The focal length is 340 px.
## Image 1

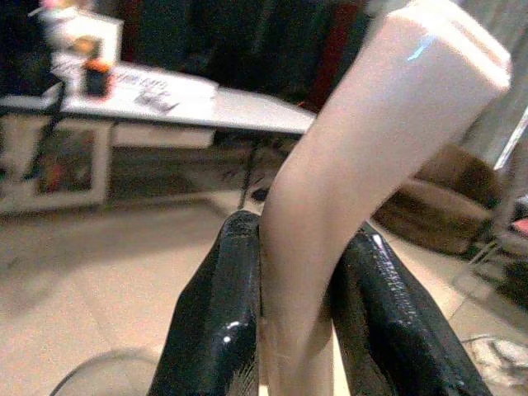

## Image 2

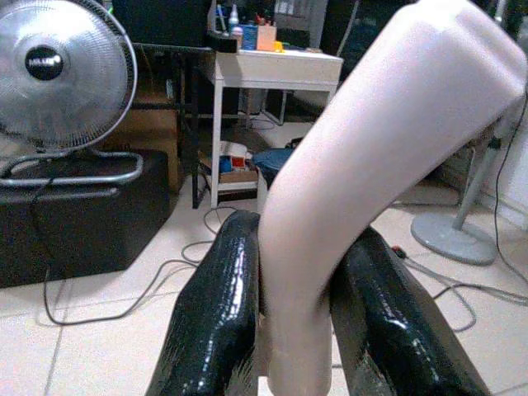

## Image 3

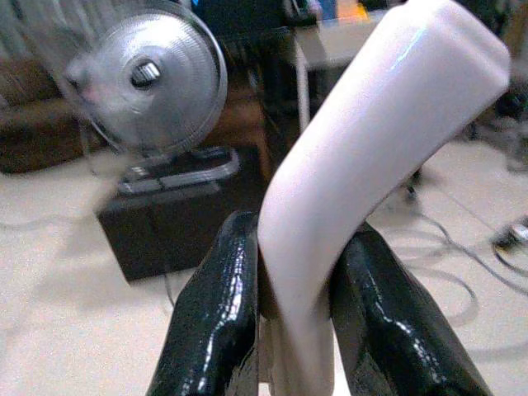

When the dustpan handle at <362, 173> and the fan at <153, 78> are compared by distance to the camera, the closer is the dustpan handle.
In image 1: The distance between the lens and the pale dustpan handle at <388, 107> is 61mm.
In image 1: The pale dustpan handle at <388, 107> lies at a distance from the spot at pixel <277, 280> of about 43mm.
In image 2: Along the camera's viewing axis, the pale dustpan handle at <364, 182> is 63mm out.
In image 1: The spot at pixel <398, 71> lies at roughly 61mm from the camera.
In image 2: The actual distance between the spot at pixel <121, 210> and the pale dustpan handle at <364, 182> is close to 1013mm.
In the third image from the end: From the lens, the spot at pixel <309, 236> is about 69mm away.
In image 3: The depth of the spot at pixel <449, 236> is 1067mm.
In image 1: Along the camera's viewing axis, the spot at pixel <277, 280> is 76mm out.
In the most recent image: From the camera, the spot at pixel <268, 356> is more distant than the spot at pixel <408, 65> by 25mm.
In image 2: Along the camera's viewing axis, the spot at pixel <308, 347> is 87mm out.
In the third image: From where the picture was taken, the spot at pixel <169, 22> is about 933mm away.
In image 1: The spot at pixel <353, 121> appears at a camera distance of 63mm.
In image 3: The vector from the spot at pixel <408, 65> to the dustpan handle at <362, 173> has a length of 21mm.
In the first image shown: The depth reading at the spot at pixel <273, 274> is 76mm.
